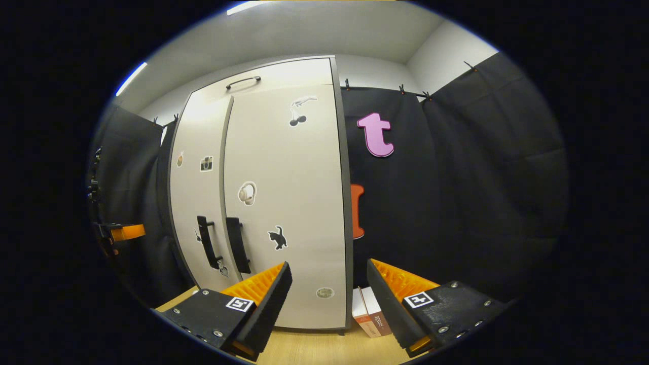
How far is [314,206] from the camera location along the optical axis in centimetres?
32.4

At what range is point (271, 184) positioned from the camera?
12.36 inches

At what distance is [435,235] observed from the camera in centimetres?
72.0

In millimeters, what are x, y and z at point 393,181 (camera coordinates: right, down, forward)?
(349, -30, 776)

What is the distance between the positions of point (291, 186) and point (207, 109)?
355 millimetres

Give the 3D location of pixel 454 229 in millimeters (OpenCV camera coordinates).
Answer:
(683, 260, 628)

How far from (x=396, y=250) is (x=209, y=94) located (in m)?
1.138

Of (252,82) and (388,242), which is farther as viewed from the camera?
(388,242)

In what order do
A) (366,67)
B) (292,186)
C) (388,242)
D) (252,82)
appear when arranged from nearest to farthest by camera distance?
1. (292,186)
2. (252,82)
3. (388,242)
4. (366,67)

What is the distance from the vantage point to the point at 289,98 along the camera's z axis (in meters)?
0.334

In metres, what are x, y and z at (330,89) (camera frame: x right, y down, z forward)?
(0.013, -0.281, 0.350)

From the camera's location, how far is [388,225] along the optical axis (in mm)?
747

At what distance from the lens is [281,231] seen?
1.021 ft

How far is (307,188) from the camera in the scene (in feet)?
1.063

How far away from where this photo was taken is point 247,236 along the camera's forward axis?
300mm

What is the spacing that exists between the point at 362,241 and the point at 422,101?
3.770 ft

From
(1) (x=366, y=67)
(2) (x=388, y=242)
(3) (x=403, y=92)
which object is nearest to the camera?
(2) (x=388, y=242)

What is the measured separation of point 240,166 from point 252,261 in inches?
9.37

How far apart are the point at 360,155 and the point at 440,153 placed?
1.627ft

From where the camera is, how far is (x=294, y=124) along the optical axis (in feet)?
1.079

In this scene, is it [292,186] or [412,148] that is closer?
[292,186]

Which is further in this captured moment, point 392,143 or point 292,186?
point 392,143

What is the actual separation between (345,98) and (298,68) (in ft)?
1.792
